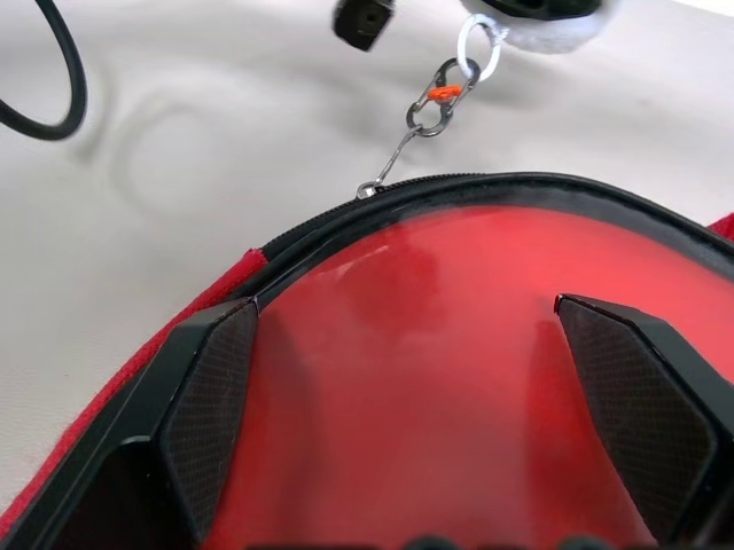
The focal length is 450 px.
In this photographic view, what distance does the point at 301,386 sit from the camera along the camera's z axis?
0.321 ft

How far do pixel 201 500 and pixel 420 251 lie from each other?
3.08 inches

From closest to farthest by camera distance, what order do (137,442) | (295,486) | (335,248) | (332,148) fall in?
(137,442) < (295,486) < (335,248) < (332,148)

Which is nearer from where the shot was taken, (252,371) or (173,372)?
(173,372)

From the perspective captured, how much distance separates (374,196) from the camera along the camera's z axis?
125 mm

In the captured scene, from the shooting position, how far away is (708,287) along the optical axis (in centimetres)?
13.1

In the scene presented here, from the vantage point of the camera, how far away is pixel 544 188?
14.2cm

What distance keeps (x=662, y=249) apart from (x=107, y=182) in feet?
0.618

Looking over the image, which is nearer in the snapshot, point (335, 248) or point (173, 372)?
point (173, 372)

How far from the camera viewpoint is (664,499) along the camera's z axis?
6.7 cm

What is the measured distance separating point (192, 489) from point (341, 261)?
6.5 centimetres

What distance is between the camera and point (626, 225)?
0.141 meters

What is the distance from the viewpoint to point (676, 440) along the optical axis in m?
0.065

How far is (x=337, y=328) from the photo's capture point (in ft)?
0.351

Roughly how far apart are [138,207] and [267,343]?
89 millimetres

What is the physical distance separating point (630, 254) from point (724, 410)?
0.083 m

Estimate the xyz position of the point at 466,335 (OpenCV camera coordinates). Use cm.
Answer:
(2.5, 1.4, 10.8)

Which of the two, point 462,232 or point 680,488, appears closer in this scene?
point 680,488

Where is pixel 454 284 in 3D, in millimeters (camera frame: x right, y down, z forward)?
(24, 2, 117)

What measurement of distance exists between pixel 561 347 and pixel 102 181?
162 mm

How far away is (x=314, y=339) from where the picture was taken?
105mm

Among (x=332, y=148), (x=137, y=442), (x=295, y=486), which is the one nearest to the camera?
(x=137, y=442)

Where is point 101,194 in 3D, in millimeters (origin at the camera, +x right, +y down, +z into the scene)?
(-92, -29, 160)
